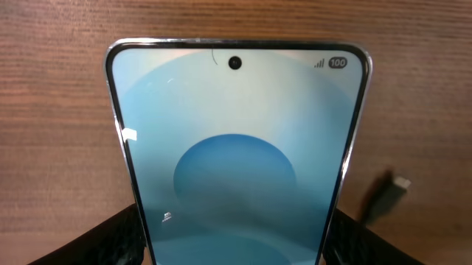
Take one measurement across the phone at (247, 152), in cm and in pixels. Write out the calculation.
True size ≈ 7.2 cm
Edge pixels: (123, 151), (350, 154)
Size in pixels = √((350 − 123)² + (154 − 151)²) = 227 px
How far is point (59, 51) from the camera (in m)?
0.118
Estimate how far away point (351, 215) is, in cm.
16.5
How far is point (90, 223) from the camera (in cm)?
16.0
